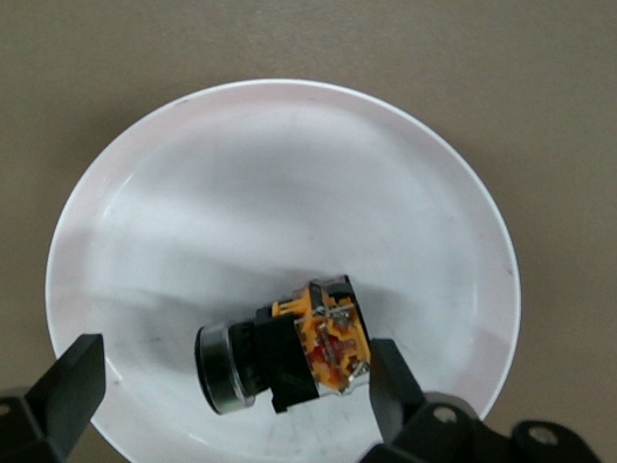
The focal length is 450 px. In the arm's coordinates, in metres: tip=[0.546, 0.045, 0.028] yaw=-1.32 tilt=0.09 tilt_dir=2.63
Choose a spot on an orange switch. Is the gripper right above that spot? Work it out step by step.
Orange switch: pixel (286, 360)
Going straight down, the gripper lands at: (241, 348)
Gap right in the image ≈ 0.017 m
Gap up in the image ≈ -0.003 m
Image right, in the arm's axes = (cos(yaw), sin(yaw)) = (cos(-1.32), sin(-1.32)) = (0.248, -0.969)
Image up, in the arm's axes = (-sin(yaw), cos(yaw)) = (0.969, 0.248)
Move = gap right × image right + gap up × image up = 0.017 × (0.248, -0.969) + (-0.003) × (0.969, 0.248) = (0.001, -0.017) m
Goal = tip + move = (0.546, 0.045) + (0.001, -0.017) = (0.547, 0.028) m
Distance to move = √(0.001² + (-0.017)²) = 0.017 m
Lined up (within 0.02 m)? 0.017 < 0.02, so yes
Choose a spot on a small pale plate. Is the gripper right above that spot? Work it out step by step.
Small pale plate: pixel (280, 170)
Going straight down, the gripper lands at: (241, 348)
Gap right in the image ≈ 0.014 m
Gap up in the image ≈ 0.060 m
Image right, in the arm's axes = (cos(yaw), sin(yaw)) = (cos(-1.32), sin(-1.32)) = (0.248, -0.969)
Image up, in the arm's axes = (-sin(yaw), cos(yaw)) = (0.969, 0.248)
Move = gap right × image right + gap up × image up = 0.014 × (0.248, -0.969) + 0.060 × (0.969, 0.248) = (0.062, 0.001) m
Goal = tip + move = (0.546, 0.045) + (0.062, 0.001) = (0.608, 0.046) m
Distance to move = √(0.062² + 0.001²) = 0.062 m
Lined up (within 0.02 m)? 0.062 ≥ 0.02, so no
